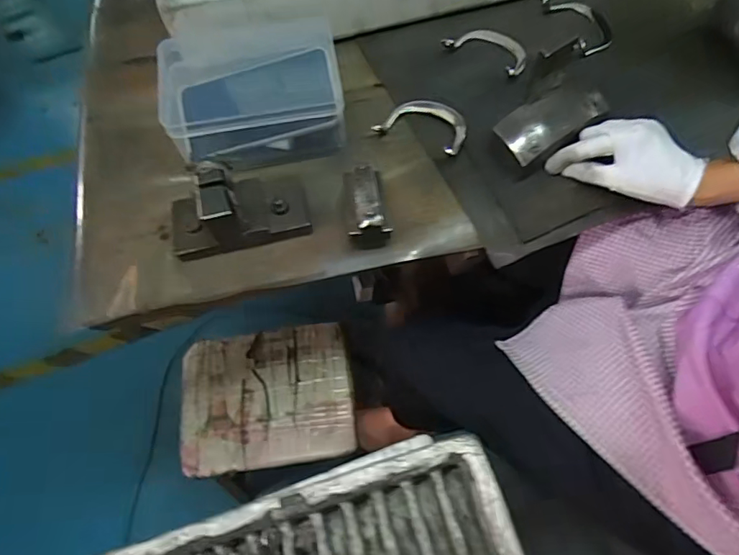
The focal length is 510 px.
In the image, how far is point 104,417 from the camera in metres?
1.27

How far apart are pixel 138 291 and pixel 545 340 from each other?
428 mm

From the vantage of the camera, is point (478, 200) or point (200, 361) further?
point (200, 361)

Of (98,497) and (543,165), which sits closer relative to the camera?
(543,165)

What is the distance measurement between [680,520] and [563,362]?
0.545 ft

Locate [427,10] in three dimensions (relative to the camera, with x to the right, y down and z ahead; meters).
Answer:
(0.073, -0.334, 0.626)

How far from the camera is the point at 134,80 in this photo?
630 mm

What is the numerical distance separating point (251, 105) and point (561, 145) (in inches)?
13.25

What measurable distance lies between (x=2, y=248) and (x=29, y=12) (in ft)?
3.96

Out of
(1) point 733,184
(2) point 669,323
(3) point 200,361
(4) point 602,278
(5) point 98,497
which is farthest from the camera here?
(5) point 98,497

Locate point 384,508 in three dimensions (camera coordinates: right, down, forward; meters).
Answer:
(0.017, 0.245, 0.555)

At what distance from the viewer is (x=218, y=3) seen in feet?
1.78

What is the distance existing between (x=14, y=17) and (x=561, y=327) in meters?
2.53

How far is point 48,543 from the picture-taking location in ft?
4.17

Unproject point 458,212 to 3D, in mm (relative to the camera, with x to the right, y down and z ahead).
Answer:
(93, -67, 524)

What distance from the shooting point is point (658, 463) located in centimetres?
45.7

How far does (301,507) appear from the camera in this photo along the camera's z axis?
53.7 centimetres

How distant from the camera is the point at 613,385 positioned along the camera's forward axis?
499 mm

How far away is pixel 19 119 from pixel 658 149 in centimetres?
183.9

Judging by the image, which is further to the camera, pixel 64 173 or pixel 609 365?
pixel 64 173

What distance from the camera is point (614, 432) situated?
48.2 cm

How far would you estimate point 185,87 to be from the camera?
1.780ft

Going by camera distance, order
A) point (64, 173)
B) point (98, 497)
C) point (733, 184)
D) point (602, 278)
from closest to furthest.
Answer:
point (733, 184)
point (602, 278)
point (98, 497)
point (64, 173)
